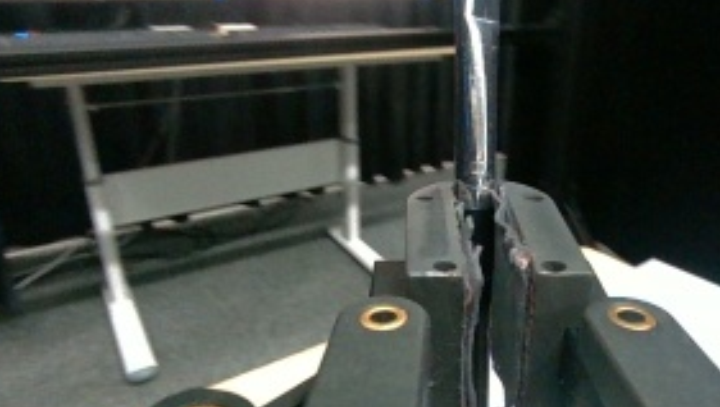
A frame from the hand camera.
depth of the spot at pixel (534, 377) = 7.9 cm
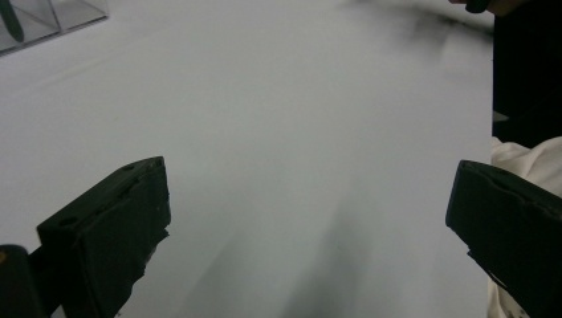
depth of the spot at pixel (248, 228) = 13.7 cm
